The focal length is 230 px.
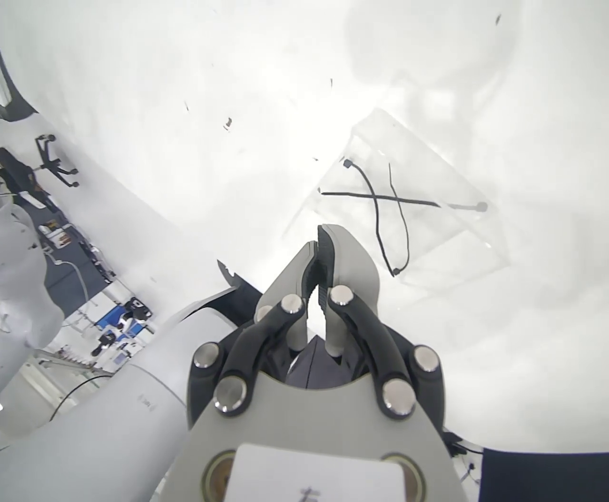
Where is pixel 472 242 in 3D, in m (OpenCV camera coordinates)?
(0.103, 0.003, 0.139)

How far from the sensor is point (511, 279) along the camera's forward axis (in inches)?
5.54

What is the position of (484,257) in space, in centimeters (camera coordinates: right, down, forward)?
(11.2, 1.3, 14.1)

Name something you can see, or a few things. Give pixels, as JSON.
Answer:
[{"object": "clear plastic bag", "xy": [457, 227]}]

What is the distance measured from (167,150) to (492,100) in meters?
0.269

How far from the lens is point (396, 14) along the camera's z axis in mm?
95

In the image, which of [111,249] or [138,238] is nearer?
[138,238]

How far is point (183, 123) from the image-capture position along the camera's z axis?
0.644 feet

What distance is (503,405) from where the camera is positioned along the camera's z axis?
217 millimetres

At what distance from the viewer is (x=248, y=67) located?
0.462ft

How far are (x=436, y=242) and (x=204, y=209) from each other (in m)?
0.236

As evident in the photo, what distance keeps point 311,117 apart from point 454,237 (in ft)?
0.389

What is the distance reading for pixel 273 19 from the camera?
0.118 metres

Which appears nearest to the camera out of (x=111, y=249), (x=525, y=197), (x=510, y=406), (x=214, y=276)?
(x=525, y=197)

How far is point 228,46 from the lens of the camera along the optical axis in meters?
0.139

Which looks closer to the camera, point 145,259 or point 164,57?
point 164,57

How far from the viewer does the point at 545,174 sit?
0.102 metres

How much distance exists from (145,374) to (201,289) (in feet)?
6.622
